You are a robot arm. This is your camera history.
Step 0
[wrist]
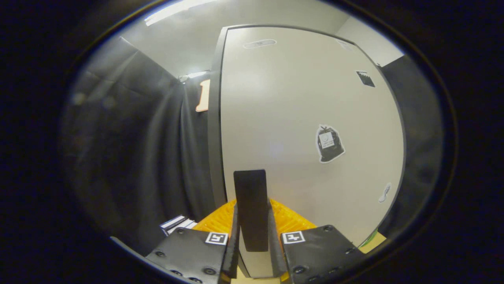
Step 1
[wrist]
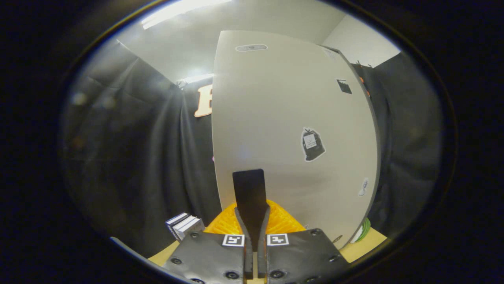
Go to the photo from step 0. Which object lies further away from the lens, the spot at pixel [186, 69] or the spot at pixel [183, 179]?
spot at pixel [186, 69]
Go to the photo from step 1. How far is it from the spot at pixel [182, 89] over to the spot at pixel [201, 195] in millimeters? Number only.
1069
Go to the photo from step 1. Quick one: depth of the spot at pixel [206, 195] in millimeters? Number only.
760
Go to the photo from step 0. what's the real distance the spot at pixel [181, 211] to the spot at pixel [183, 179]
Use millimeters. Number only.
260
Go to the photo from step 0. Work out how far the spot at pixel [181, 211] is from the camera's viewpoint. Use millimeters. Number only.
670
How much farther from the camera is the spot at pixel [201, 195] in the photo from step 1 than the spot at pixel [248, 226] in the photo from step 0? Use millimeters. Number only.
649
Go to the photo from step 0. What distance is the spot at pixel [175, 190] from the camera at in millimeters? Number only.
696
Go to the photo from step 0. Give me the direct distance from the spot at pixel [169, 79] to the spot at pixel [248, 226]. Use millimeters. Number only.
1129
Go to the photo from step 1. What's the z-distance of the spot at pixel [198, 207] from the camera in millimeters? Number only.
755
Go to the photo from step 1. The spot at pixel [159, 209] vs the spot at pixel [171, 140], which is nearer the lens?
spot at pixel [159, 209]
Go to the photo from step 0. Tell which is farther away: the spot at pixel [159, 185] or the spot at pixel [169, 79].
spot at pixel [169, 79]
